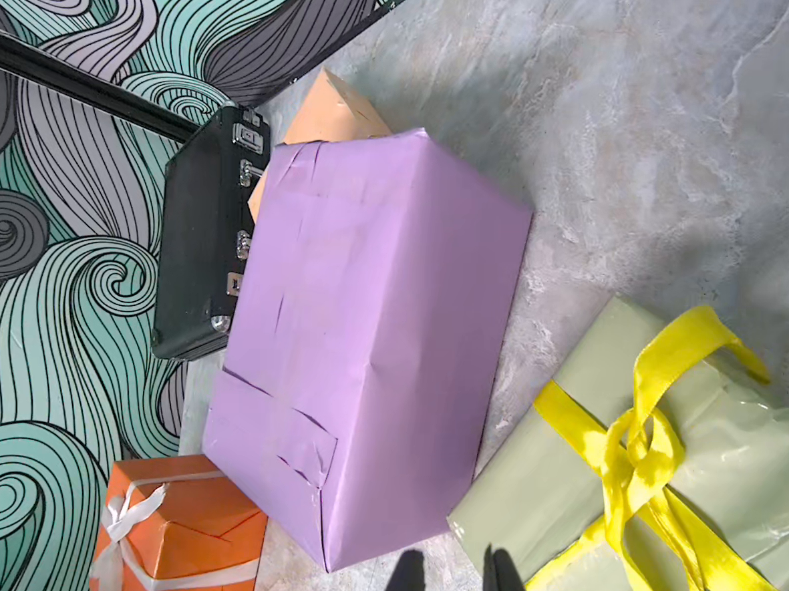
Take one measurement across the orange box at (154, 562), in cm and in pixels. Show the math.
Actual span ≈ 17.0 cm
Endpoints: (95, 551), (254, 582)
Apparent span = √((254 - 95)² + (582 - 551)²) = 162 px
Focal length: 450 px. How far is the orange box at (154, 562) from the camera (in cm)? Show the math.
Distance = focal length · actual span / apparent span = 450 · 17.0 / 162 = 47.2 cm
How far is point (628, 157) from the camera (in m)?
0.311
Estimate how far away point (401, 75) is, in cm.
47.6
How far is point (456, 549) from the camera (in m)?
0.341
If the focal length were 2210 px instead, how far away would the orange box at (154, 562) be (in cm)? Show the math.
Distance = focal length · actual span / apparent span = 2210 · 17.0 / 162 = 231.9 cm
